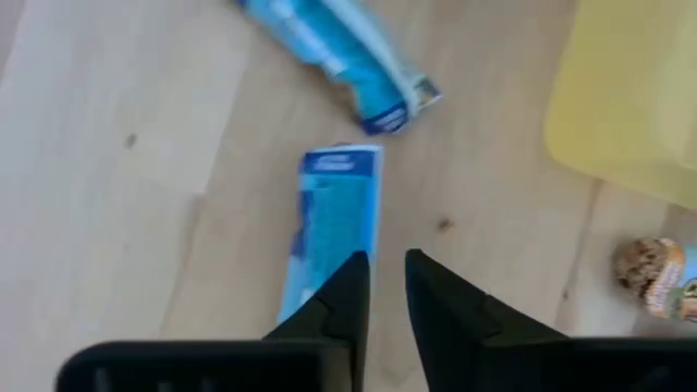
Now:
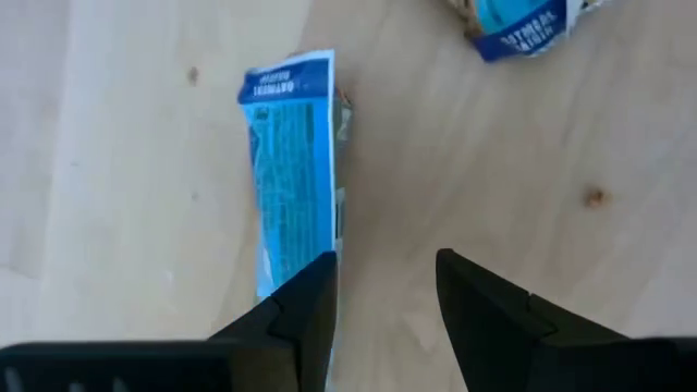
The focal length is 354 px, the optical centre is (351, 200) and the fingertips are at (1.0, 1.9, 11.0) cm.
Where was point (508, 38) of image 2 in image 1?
[378, 122]
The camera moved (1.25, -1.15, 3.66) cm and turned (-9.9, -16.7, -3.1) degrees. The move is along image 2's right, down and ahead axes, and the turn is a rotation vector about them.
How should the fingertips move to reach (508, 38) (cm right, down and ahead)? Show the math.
Same point in image 1: (378, 122)
Lens distortion: small
With the camera's turn undone = (378, 122) rotated by (9.9, 16.7, 3.1) degrees = (499, 51)
Shift in y = 51 - 38 = 13 px
Pixels from centre = 51 - 200 = -149 px
Depth = (focal length × move down - pixels from centre × move ahead) / shift = (354 × (-1.15) - (-149) × 3.66) / 13 = (-407.1 - (-545.34)) / 13 = 138.24 / 13 = 10.6 cm
Right of the camera = (x - centre x) × depth / focal length = (508 - 351) × 10.6 / 354 = 4.7 cm
Down from the camera = (y - centre y) × depth / focal length = (38 - 200) × 10.6 / 354 = -4.9 cm
Offset = (right, down, depth) - fingertips = (4.7, -4.9, 10.6) - (1.0, 1.9, 11.0) = (3.7, -6.8, -0.4) cm
Is that point where the fingertips would close? no
